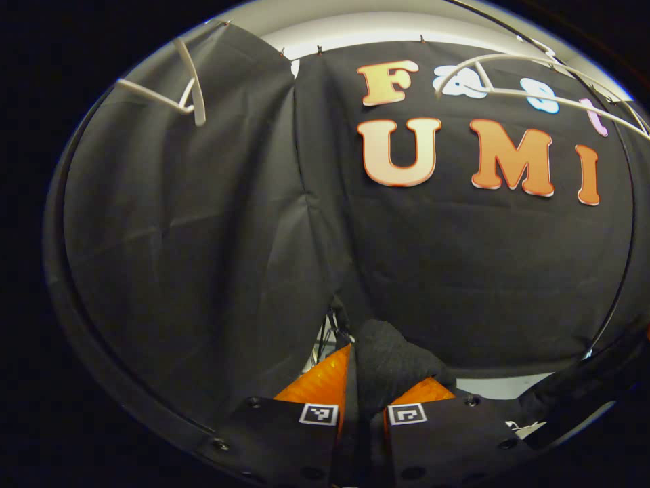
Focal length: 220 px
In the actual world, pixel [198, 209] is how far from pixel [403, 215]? 69.3 cm.
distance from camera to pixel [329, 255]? 93.7 cm.
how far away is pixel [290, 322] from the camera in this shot 82.4 cm.
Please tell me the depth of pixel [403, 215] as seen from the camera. 76.1 cm.
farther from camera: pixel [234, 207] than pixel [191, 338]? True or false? True.
